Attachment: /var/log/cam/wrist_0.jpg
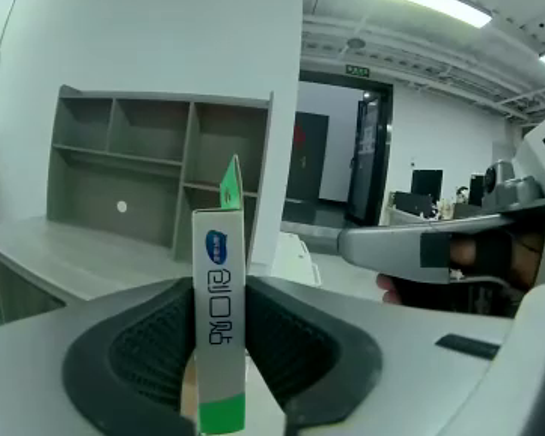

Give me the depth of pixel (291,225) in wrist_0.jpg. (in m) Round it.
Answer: Roughly 3.6 m
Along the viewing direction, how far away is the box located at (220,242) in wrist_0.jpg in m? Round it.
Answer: Roughly 0.1 m
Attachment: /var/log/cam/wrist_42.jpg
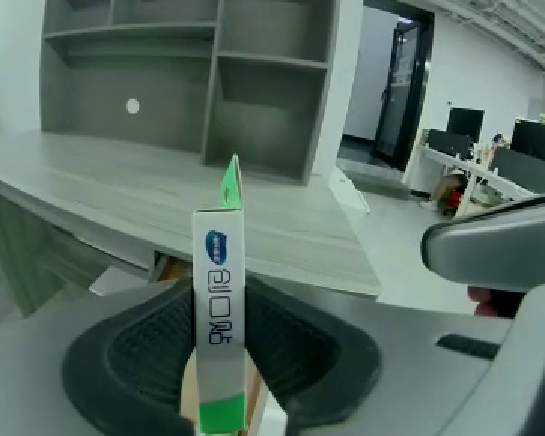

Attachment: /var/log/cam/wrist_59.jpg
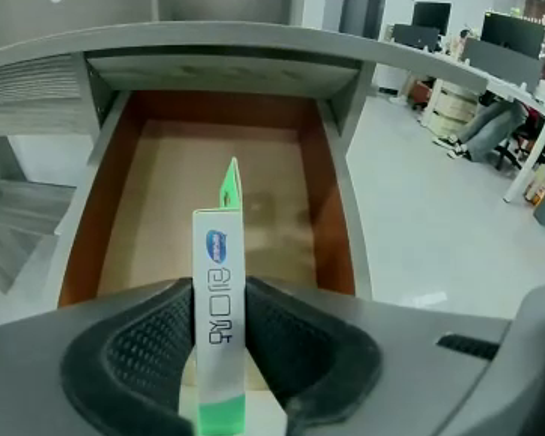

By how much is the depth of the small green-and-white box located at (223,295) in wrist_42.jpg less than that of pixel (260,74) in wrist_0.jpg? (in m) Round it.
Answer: 0.6 m
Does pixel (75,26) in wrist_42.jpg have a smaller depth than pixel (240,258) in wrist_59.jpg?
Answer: No
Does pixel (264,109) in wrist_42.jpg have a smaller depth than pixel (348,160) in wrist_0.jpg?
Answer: Yes
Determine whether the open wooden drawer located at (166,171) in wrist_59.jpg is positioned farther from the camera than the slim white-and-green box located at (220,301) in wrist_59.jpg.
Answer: Yes
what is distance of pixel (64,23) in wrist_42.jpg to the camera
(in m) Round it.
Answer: Roughly 0.3 m
